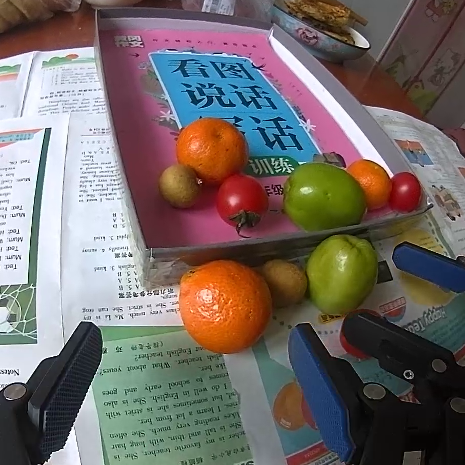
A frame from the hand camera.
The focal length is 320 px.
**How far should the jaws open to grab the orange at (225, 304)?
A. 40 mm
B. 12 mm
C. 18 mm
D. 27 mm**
A

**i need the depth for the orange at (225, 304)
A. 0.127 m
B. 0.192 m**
A

